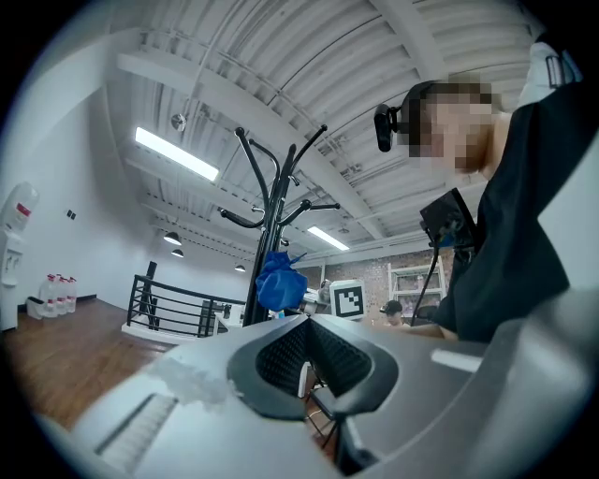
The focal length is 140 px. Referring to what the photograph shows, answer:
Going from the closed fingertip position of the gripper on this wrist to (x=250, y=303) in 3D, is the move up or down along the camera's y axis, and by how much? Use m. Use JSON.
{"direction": "down", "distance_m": 0.076}

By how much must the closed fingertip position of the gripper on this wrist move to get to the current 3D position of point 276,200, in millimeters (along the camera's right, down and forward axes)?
(-82, -172, 275)

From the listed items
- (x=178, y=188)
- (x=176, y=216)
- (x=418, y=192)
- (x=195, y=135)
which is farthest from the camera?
(x=176, y=216)

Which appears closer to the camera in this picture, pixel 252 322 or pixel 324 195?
pixel 252 322

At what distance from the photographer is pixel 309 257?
468.9cm

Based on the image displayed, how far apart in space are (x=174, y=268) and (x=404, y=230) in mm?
7792

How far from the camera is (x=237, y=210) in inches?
107.02

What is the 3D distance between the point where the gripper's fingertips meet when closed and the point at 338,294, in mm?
142

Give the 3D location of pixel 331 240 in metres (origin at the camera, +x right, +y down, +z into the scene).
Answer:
(0.566, -0.040, 2.757)

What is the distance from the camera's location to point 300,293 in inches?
10.50

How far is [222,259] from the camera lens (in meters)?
5.718

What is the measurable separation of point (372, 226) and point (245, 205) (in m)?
2.619

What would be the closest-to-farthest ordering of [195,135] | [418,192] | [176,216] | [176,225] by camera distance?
[195,135], [418,192], [176,216], [176,225]

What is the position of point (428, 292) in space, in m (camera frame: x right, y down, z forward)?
(2.071, 0.820, 1.831)

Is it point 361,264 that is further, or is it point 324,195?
point 361,264

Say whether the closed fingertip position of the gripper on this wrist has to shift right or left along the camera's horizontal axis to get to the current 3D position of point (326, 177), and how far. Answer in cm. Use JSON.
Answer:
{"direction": "right", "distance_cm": 28.1}

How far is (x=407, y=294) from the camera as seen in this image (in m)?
2.146

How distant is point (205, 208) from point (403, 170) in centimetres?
429.9

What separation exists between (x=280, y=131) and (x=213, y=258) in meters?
5.835

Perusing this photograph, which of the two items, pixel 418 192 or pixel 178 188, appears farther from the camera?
pixel 178 188

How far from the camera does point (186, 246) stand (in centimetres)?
483.8

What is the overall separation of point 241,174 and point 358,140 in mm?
1856

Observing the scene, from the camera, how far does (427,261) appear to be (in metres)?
2.502

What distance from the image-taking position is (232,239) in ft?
13.874

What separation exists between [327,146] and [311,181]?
65.9cm

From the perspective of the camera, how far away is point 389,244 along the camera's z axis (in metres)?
3.105

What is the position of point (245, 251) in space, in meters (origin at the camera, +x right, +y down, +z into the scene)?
(-2.456, 0.355, 5.837)
